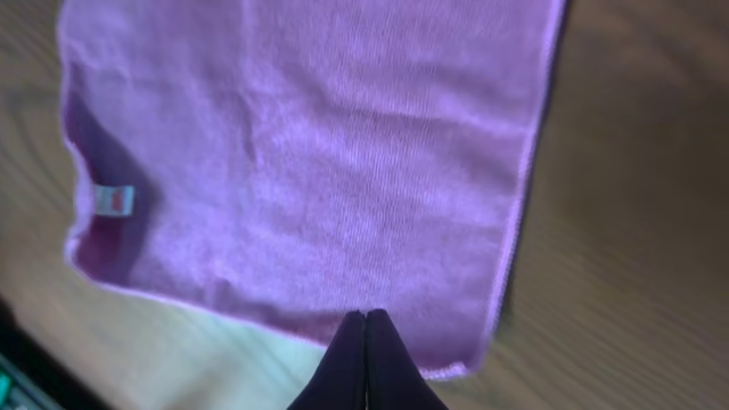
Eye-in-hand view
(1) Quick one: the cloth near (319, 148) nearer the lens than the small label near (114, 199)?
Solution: Yep.
